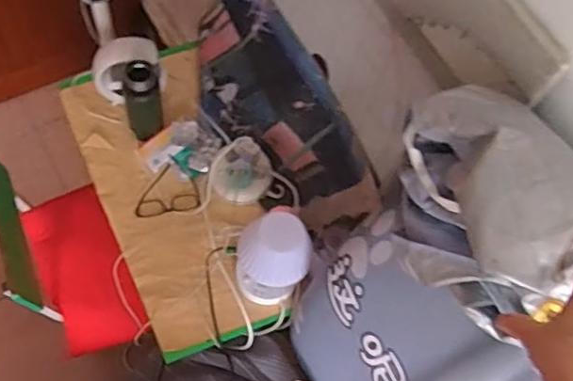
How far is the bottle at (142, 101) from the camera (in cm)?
121.1
